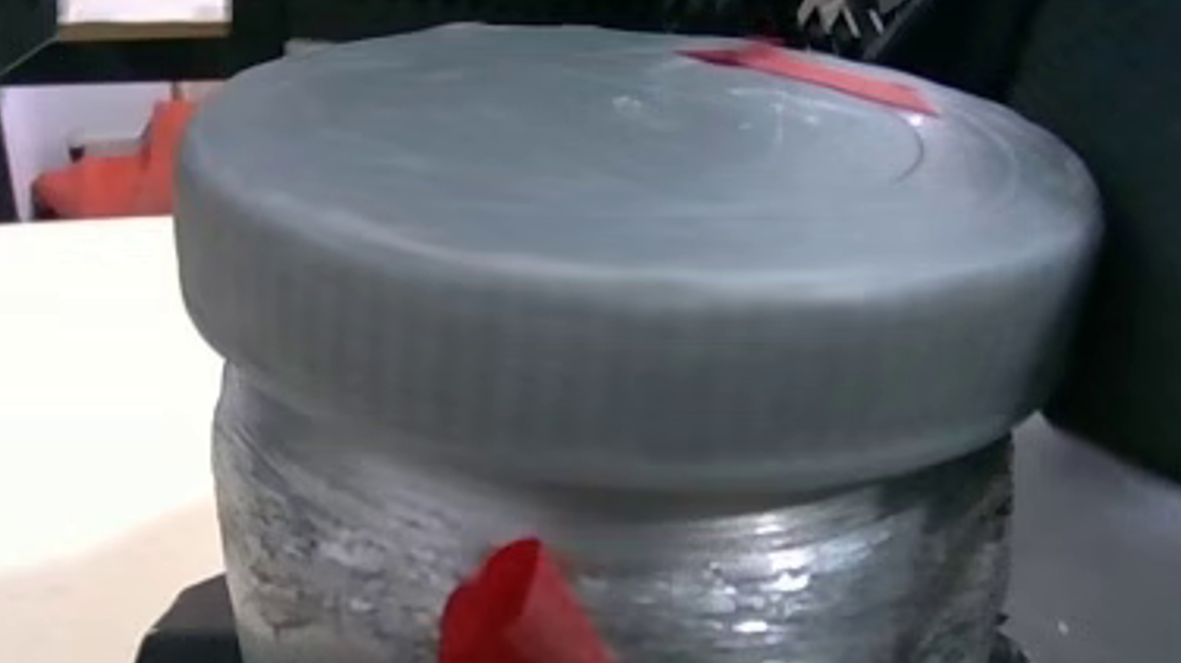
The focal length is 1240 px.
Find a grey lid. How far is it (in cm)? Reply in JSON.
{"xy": [472, 256], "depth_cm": 5.3}
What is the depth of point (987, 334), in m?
0.055
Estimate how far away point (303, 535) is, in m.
0.062
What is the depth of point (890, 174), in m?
0.062
